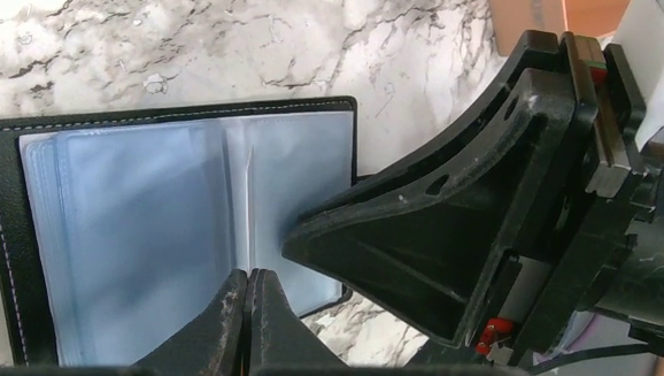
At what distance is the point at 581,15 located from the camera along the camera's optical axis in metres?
0.32

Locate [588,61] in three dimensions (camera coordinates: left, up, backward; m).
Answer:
(-0.074, 0.036, -0.155)

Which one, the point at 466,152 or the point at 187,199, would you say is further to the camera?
the point at 187,199

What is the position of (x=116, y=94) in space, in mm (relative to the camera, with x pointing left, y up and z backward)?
(74, 32, -166)

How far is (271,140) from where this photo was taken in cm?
21.1

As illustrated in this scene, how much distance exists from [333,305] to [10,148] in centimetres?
16.9

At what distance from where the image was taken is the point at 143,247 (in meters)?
0.18

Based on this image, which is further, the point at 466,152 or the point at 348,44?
the point at 348,44

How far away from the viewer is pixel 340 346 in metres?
0.27

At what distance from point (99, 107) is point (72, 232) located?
0.04m

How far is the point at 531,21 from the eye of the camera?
309 millimetres

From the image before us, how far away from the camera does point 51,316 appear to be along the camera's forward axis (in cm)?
15.5

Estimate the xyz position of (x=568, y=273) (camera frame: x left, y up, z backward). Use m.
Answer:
(-0.067, -0.024, -0.148)

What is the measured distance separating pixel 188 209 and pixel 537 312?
0.13 metres

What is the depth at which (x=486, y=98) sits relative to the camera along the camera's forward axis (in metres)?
0.18

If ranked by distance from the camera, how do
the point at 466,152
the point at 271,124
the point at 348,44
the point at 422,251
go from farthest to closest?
1. the point at 348,44
2. the point at 271,124
3. the point at 422,251
4. the point at 466,152

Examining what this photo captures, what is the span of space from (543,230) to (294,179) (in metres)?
0.10

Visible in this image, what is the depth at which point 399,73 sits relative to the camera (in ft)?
0.88

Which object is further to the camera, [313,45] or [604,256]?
[313,45]

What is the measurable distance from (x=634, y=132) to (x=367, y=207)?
0.275 ft

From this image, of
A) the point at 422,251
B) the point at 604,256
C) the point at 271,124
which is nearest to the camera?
the point at 604,256

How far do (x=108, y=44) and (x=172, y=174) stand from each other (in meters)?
0.05

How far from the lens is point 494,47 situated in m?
0.33
